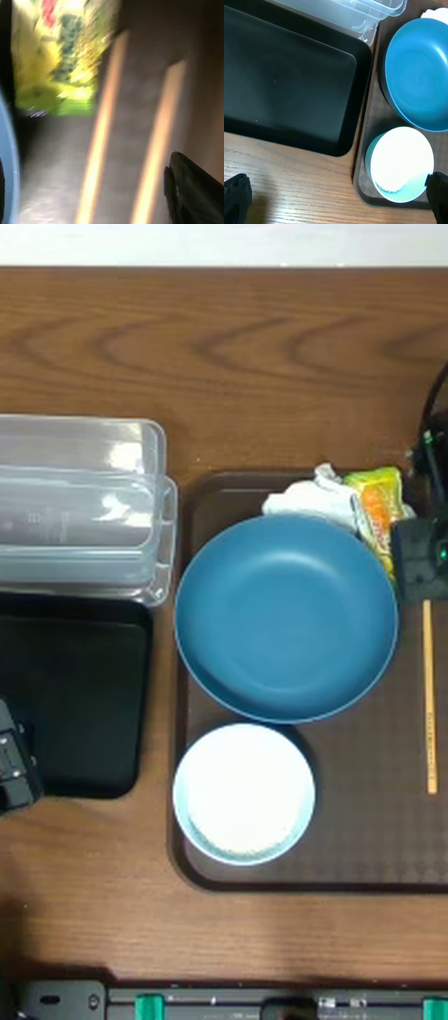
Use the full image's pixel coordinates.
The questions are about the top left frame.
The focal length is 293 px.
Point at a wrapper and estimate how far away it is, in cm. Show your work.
Pixel: (60, 19)
Endpoints: (12, 14), (117, 14)
Apparent size = 117 - 12 = 105 px
Real size ≈ 5.8 cm
Depth = focal length · real size / apparent size = 293 · 5.8 / 105 = 16.2 cm
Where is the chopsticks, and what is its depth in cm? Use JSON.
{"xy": [104, 136], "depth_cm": 17.2}
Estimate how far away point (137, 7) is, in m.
0.17
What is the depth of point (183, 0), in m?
0.16
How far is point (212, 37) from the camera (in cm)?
16.4
